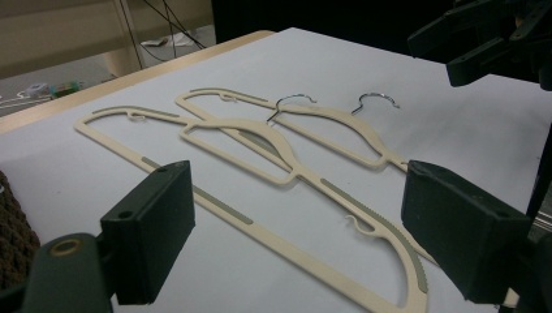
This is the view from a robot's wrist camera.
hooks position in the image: column 300, row 95
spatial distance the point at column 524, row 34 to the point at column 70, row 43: 163.0 cm
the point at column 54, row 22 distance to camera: 122.0 cm
